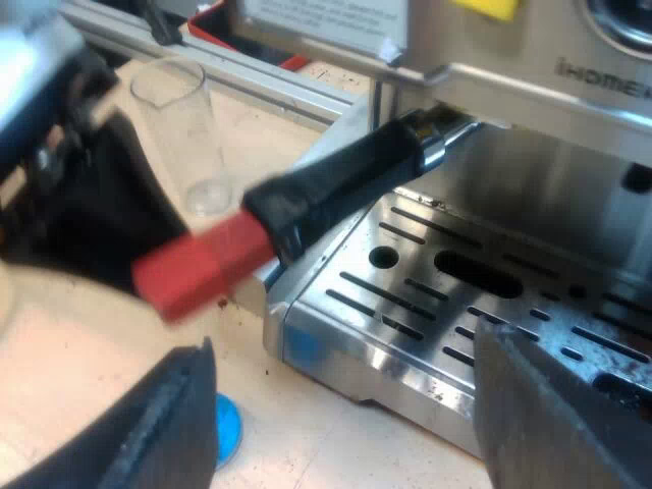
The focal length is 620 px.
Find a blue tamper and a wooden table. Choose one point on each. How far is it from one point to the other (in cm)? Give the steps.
Blue tamper: pixel (226, 428), depth ≈ 36.3 cm
Wooden table: pixel (82, 357), depth ≈ 41.6 cm
Gap in the image plane ≈ 11.0 cm
Depth gap = 41.6 − 36.3 = 5.3 cm
Straight-line distance = √(gap in the image plane² + depth gap²) = √(11.0² + 5.3²) = 12.2 cm
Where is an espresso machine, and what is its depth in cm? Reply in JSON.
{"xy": [530, 92], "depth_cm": 19.1}
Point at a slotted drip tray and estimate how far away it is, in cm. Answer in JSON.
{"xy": [458, 306], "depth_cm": 36.3}
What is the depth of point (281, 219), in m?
0.245
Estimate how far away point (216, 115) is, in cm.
58.3
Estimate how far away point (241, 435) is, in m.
0.373
